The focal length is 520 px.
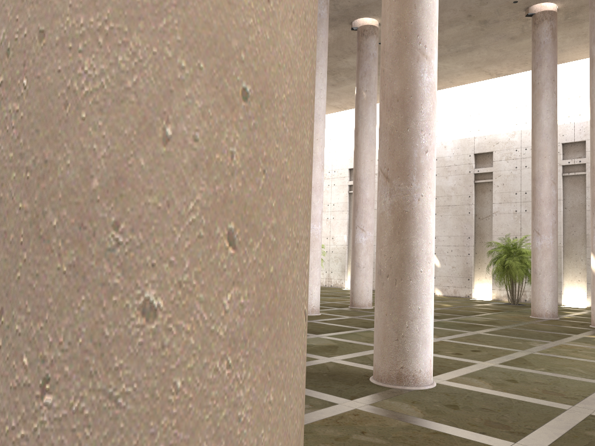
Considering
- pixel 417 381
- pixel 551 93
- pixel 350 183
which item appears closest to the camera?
pixel 417 381

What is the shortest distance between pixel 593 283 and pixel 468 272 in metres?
11.4

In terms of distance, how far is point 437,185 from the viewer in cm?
2762

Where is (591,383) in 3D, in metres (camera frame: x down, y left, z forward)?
(2.29, -4.18, 7.33)

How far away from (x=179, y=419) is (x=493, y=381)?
7.30m

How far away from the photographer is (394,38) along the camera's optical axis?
7.09 m

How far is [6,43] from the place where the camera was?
0.83m

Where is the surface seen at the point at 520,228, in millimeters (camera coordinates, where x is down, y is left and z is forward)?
(262, -10593, 24494)

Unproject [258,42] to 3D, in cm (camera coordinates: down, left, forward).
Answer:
(-33, 7, 94)

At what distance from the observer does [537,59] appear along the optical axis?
685 inches

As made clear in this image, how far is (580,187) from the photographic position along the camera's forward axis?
75.6ft

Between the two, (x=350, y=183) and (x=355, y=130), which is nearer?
(x=355, y=130)

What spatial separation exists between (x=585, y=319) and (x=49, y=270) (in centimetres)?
1930

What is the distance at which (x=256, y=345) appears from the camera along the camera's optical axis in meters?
0.92

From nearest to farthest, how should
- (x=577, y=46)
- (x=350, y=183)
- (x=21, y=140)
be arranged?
(x=21, y=140)
(x=577, y=46)
(x=350, y=183)

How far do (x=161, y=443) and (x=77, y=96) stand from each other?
1.84 ft

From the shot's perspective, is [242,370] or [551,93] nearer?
[242,370]

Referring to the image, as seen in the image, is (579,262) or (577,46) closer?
(577,46)

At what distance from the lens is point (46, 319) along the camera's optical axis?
0.79m

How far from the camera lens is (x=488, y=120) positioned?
26.0 m

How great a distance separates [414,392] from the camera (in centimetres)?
648

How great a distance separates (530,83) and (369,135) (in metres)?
11.1

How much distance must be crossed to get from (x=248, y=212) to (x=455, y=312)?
1797 centimetres
